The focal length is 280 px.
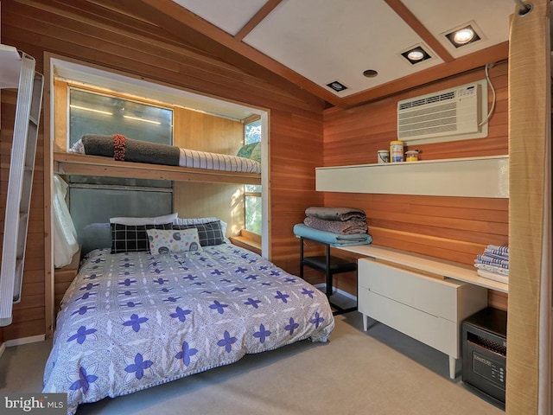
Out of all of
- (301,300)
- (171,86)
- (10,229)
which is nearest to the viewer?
(10,229)

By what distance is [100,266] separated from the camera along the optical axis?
2.54 metres

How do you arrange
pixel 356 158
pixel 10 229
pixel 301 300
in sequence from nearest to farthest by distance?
pixel 10 229, pixel 301 300, pixel 356 158

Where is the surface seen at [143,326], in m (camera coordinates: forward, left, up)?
(1.52, 0.73, -0.65)

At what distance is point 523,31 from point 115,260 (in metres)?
3.23

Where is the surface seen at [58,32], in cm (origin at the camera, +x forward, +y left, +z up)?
(207, 161, 129)

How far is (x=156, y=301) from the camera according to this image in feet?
5.87

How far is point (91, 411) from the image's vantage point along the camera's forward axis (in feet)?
4.78

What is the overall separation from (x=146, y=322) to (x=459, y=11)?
93.8 inches

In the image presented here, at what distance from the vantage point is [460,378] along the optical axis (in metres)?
1.74

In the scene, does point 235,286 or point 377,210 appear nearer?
point 235,286

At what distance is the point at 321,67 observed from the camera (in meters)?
2.30

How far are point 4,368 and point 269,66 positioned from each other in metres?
2.83

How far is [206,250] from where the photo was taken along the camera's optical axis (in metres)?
3.29

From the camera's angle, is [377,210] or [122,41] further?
[377,210]

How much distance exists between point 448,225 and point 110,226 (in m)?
3.50

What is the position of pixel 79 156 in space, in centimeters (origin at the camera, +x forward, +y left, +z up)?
(223, 157, 41)

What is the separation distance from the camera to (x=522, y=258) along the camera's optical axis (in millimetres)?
1008

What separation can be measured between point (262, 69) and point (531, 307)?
109 inches

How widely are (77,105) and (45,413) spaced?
3032 millimetres

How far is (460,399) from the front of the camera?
1.57 metres

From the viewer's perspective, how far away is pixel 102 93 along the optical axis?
3.27 meters

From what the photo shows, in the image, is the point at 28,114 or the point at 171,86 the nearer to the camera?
the point at 28,114
